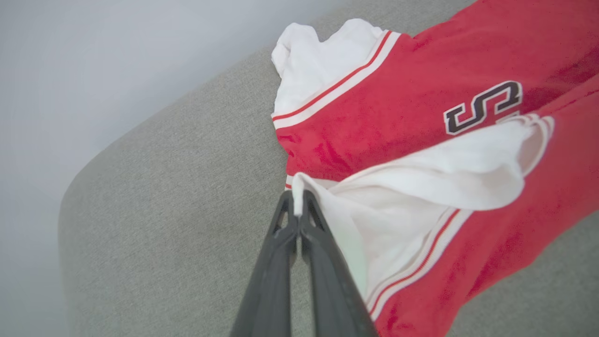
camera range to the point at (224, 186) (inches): 10
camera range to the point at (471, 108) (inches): 8
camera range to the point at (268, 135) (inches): 11
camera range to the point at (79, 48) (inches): 13
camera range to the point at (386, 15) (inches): 12
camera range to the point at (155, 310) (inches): 9
